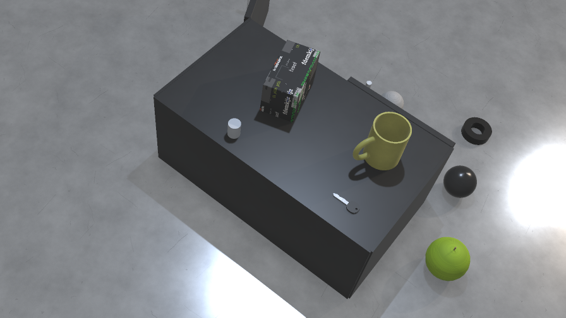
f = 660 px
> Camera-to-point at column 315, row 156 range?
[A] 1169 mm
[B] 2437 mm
[A]
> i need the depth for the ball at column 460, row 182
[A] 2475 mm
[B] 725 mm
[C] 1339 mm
[C]
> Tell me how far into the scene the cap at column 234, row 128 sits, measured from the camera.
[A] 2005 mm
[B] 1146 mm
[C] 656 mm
[B]
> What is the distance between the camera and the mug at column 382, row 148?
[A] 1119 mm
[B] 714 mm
[A]
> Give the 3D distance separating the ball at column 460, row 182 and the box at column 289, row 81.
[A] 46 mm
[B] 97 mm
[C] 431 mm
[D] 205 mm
[C]
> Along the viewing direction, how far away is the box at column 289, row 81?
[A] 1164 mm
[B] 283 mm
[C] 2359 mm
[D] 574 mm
[A]
